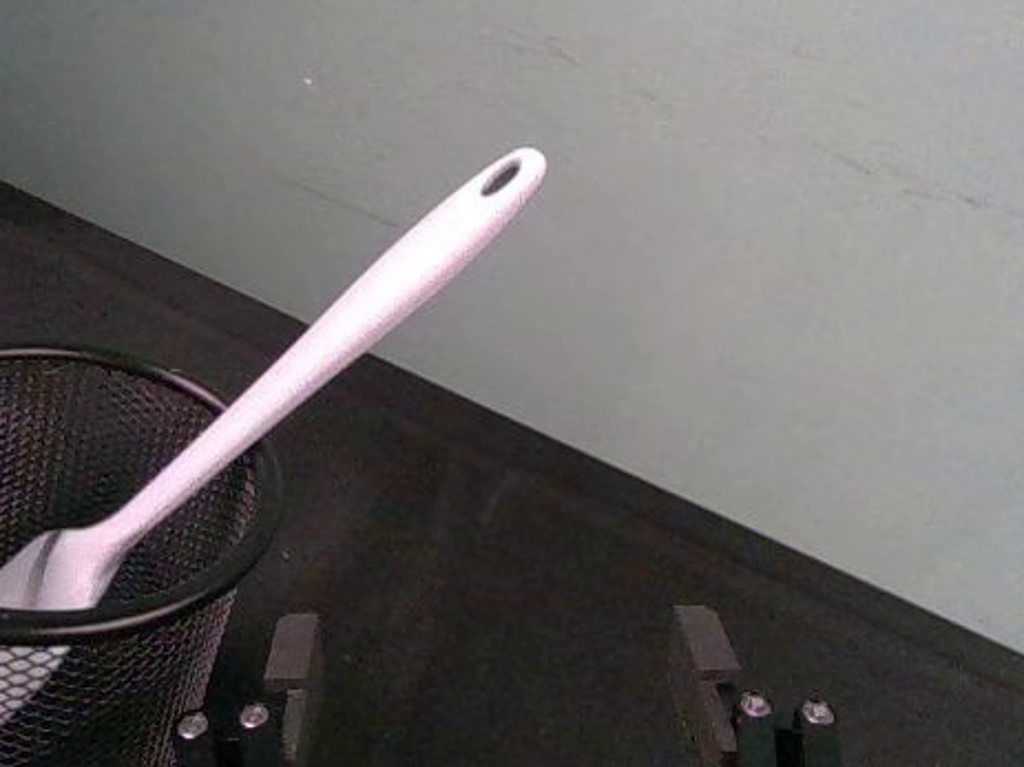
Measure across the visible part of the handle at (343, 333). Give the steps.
Physical size ≈ 13.6 cm
Edges: (100, 557), (540, 153)
Size in pixels = √((540 − 100)² + (557 − 153)²) = 597 px
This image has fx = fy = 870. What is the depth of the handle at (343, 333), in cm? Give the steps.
Depth = focal length × physical size ÷ size in pixels = 870 × 13.6 ÷ 597 = 19.8 cm
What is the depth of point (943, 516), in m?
0.711
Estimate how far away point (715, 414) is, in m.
0.741
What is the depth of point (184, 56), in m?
0.772
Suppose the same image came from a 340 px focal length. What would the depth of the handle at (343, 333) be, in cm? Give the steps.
Depth = focal length × physical size ÷ size in pixels = 340 × 13.6 ÷ 597 = 7.7 cm
